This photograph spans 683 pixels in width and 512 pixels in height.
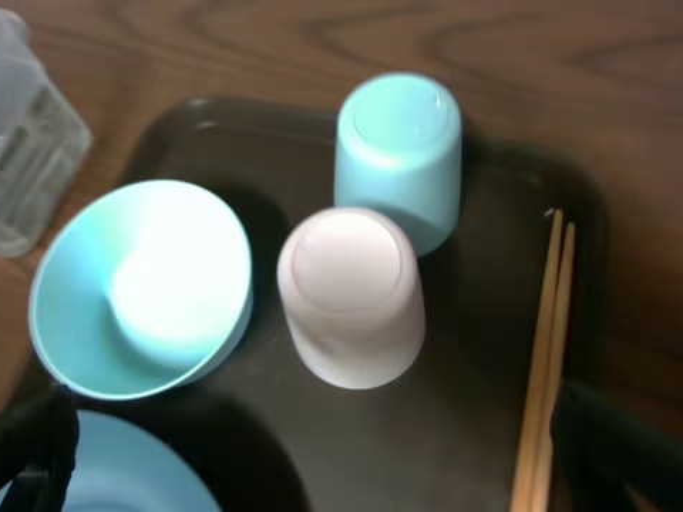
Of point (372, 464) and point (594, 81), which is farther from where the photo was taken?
point (594, 81)

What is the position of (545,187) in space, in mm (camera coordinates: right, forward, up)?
(123, 284, 42)

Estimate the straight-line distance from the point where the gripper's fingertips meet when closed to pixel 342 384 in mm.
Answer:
153

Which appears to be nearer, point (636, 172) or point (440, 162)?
point (440, 162)

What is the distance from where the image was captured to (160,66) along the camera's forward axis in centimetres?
36.5

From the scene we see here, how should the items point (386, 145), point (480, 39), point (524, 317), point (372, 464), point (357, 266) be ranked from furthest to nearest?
point (480, 39) → point (524, 317) → point (372, 464) → point (386, 145) → point (357, 266)

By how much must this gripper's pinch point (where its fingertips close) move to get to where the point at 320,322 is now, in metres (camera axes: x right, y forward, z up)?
(-0.003, 0.086, 0.009)

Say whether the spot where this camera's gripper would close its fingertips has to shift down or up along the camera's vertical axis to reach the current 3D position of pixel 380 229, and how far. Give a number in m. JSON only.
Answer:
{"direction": "up", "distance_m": 0.045}

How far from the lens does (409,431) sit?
23.7 cm

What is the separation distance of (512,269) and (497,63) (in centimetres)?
16.0

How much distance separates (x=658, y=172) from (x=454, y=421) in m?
0.195

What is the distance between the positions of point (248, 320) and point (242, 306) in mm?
48

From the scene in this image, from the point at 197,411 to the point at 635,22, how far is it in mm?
393

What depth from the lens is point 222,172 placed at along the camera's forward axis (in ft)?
1.025

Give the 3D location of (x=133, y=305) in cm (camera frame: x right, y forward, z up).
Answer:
(-12.8, 27.6, -3.0)

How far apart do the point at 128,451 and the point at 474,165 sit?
251mm

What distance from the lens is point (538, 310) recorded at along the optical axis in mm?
254

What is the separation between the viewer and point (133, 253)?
282 mm

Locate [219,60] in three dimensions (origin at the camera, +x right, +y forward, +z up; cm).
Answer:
(-9.7, 36.0, 15.5)

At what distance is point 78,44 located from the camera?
0.386 metres

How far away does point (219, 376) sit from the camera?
25.7cm

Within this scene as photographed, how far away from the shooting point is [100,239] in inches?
10.40

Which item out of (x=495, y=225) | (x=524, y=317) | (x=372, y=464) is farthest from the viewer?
(x=495, y=225)

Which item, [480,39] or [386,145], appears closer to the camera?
[386,145]

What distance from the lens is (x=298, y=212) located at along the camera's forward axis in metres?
0.295

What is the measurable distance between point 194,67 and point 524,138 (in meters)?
0.253

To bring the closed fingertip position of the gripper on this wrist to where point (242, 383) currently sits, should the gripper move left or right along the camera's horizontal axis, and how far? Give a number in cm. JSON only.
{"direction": "left", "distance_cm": 5.0}
